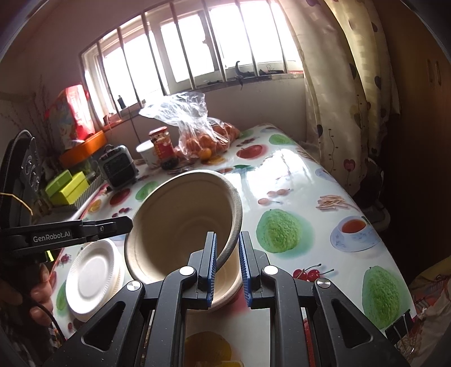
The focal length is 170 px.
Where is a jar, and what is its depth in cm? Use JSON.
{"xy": [160, 138], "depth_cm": 49.8}
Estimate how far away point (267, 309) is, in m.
0.171
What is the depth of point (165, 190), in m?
0.198
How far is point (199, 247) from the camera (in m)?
0.183
